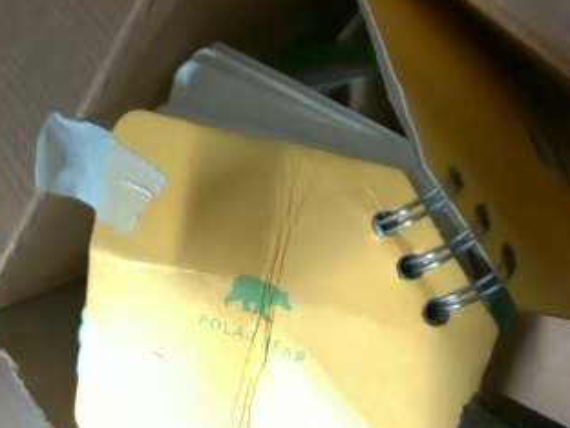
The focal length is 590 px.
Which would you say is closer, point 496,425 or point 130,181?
point 496,425

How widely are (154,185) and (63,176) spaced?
2.2cm

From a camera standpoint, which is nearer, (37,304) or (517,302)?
(517,302)

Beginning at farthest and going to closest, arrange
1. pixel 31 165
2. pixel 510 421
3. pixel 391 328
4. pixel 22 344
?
pixel 31 165
pixel 22 344
pixel 391 328
pixel 510 421

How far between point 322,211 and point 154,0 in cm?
5.5

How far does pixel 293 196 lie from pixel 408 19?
42 mm

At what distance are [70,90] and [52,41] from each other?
2.4cm

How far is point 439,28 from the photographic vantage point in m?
0.13

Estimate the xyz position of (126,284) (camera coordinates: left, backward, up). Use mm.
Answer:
(33, -121, -15)

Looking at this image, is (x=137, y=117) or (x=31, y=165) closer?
(x=137, y=117)

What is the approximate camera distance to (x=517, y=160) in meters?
0.13

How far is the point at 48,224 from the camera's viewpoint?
13.8 cm

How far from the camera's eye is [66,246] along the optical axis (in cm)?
15.5

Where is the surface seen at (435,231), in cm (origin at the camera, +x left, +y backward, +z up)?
(-2.4, -10.4, -0.3)

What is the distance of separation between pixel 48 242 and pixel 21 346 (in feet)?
0.11

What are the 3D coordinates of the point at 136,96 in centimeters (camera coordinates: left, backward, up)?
(3.5, -13.4, 2.7)

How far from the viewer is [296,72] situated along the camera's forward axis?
13.2cm

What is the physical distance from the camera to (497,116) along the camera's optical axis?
0.13m

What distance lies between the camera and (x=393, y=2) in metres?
0.12

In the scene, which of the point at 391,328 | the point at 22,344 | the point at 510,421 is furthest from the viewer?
the point at 22,344

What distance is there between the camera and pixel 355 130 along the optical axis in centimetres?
11.4

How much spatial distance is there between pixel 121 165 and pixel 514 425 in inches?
3.19

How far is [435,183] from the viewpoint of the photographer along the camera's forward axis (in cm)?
10.4
